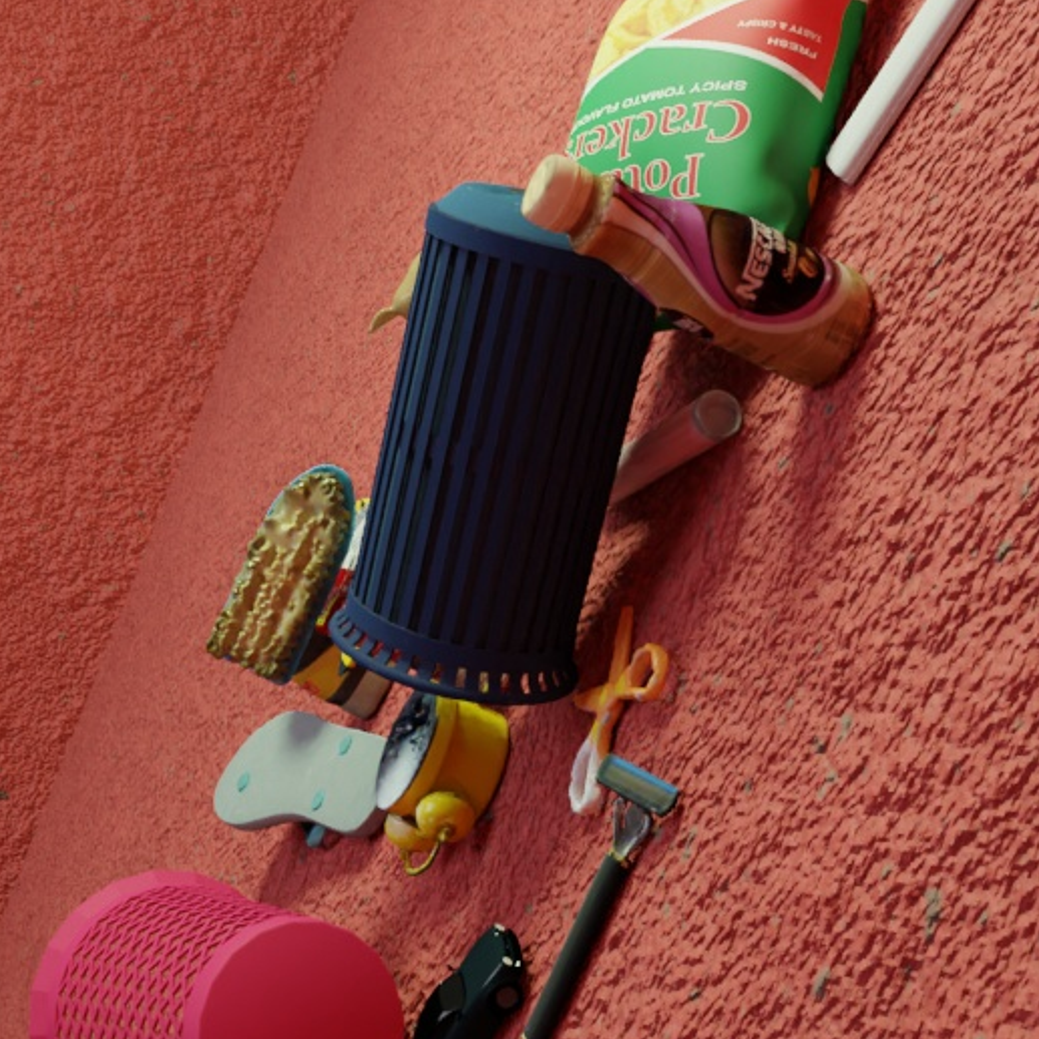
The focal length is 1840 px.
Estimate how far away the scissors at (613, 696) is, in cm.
94.5
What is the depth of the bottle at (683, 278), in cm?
85.1
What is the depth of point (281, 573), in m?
1.093
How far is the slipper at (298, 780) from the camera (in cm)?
136.2
